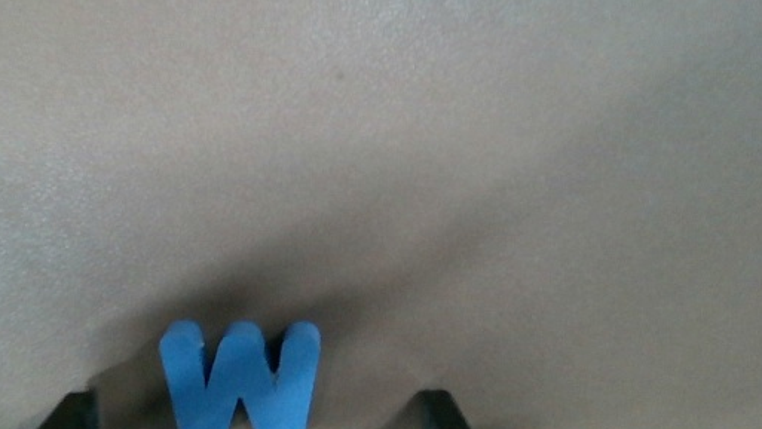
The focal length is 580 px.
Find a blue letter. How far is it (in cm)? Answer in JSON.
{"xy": [275, 397], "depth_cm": 13.6}
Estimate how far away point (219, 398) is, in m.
0.137
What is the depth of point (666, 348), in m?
0.140
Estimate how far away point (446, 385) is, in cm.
14.5
